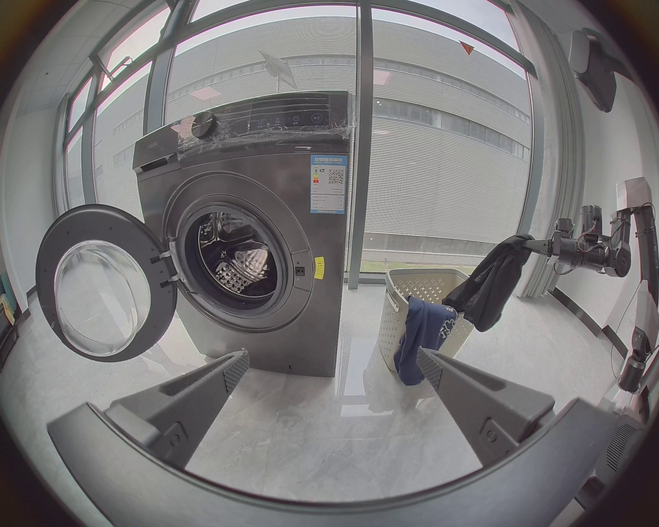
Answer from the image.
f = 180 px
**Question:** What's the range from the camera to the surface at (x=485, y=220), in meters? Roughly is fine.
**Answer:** 1.08 meters

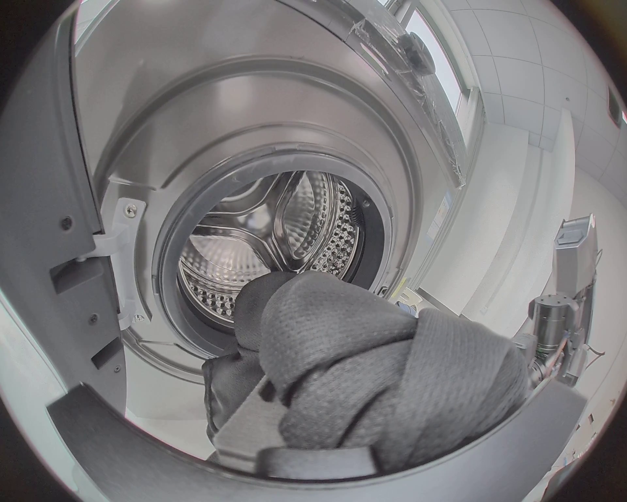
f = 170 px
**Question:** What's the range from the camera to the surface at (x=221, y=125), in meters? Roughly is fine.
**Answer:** 0.09 meters

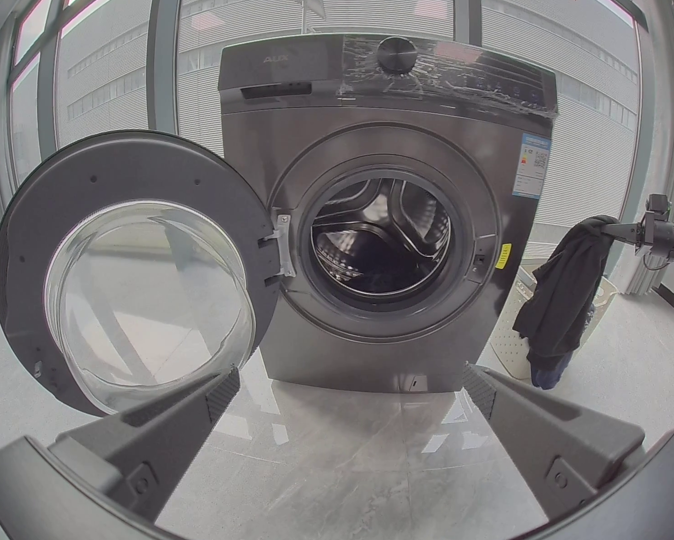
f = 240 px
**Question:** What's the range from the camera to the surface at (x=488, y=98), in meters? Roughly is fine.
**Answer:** 0.26 meters

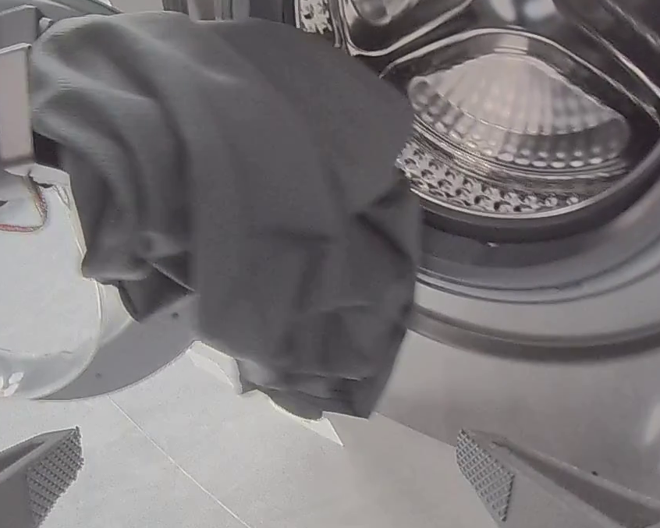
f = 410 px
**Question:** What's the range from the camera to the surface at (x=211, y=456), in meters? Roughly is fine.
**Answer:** 0.60 meters

